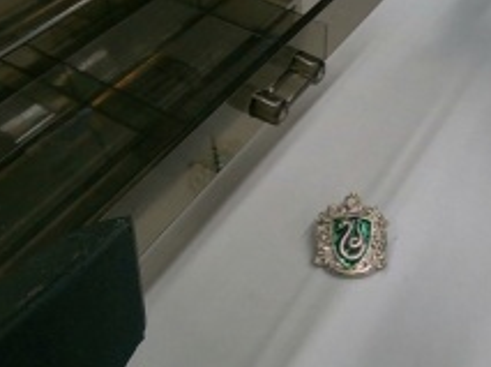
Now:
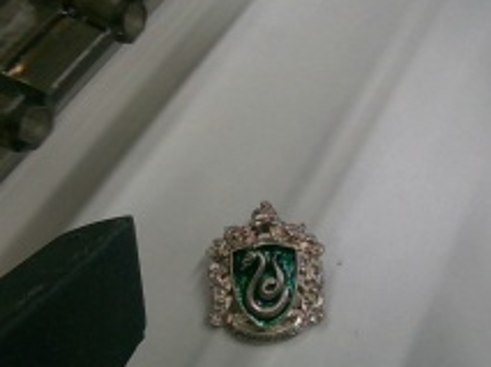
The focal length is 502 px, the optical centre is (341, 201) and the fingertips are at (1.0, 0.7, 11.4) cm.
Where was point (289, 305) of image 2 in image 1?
[365, 255]
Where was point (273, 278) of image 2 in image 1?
[356, 237]
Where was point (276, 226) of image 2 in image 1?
[360, 206]
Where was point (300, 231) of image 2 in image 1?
[374, 211]
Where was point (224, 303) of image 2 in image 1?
[324, 251]
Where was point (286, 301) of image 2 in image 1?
[363, 252]
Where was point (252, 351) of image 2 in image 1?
[339, 283]
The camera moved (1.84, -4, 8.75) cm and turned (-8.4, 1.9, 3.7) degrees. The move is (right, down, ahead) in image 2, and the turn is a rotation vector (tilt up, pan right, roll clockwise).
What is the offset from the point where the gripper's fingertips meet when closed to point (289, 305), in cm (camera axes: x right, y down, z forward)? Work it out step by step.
Match in image 1: (365, 255)
Lens distortion: small
With the camera's turn undone = (365, 255) rotated by (8.4, -1.9, -3.7) degrees = (349, 180)
Disparity in y = 180 − 305 = -125 px
Pixels from centre = 180 − 201 = -21 px
Depth = (focal length × move down − pixels from centre × move ahead) / disparity = (502 × (-4) − (-21) × 8.75) / (-125) = (-2008 − (-183.75)) / (-125) = -1824.25 / (-125) = 14.6 cm
Right of the camera = (x − centre x) × depth / focal length = (289 − 341) × 14.6 / 502 = -1.5 cm
Down from the camera = (y − centre y) × depth / focal length = (305 − 201) × 14.6 / 502 = 3.0 cm
Offset = (right, down, depth) − fingertips = (-1.5, 3.0, 14.6) − (1.0, 0.7, 11.4) = (-2.5, 2.3, 3.2) cm
Between the fingers? no
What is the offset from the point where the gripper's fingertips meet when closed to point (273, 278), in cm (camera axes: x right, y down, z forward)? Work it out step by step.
Match in image 1: (356, 237)
Lens distortion: small
With the camera's turn undone = (356, 237) rotated by (8.4, -1.9, -3.7) degrees = (339, 163)
Disparity in y = 163 − 278 = -115 px
Pixels from centre = 163 − 201 = -38 px
Depth = (focal length × move down − pixels from centre × move ahead) / disparity = (502 × (-4) − (-38) × 8.75) / (-115) = (-2008 − (-332.5)) / (-115) = -1675.5 / (-115) = 14.6 cm
Right of the camera = (x − centre x) × depth / focal length = (273 − 341) × 14.6 / 502 = -2.0 cm
Down from the camera = (y − centre y) × depth / focal length = (278 − 201) × 14.6 / 502 = 2.2 cm
Offset = (right, down, depth) − fingertips = (-2.0, 2.2, 14.6) − (1.0, 0.7, 11.4) = (-3.0, 1.5, 3.2) cm
Between the fingers? no
